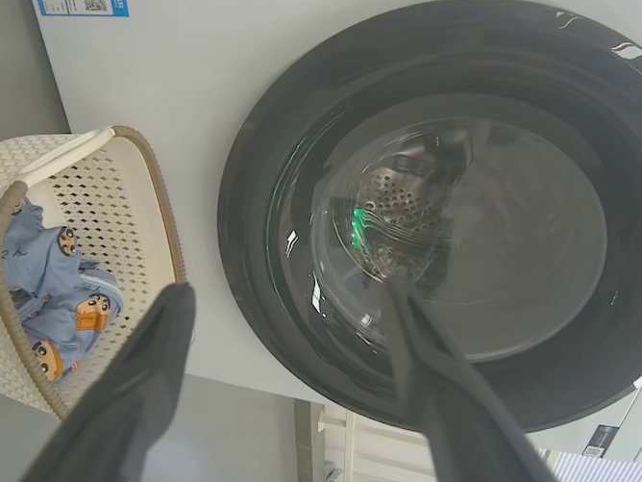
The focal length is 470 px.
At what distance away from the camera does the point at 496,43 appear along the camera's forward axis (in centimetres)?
35.7

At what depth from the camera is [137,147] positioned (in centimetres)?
47.1

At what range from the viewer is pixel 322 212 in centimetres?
52.0

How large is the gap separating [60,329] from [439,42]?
0.432 m

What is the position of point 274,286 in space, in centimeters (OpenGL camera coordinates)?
(-5.2, -5.0, -52.5)

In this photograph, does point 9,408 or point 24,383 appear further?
point 9,408

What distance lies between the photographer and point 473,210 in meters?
0.517

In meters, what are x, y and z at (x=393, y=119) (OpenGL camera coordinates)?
(0.066, 0.111, -0.433)

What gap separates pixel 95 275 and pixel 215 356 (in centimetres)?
23.6

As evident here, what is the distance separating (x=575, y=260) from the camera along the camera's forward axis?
0.489 m

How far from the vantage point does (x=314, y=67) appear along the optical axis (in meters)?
0.386

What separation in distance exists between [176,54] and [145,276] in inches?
10.95

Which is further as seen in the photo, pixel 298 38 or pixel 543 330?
pixel 543 330

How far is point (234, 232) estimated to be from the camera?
49.4cm

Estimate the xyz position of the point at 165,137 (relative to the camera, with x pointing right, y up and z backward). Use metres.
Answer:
(-0.163, 0.108, -0.483)

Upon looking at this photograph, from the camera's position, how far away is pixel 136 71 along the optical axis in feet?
1.461

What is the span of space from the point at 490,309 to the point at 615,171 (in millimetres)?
208

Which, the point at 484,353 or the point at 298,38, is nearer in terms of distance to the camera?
the point at 298,38

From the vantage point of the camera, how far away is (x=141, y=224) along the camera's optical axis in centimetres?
54.1

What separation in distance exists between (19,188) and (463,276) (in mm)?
452

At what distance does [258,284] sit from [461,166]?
0.250 metres
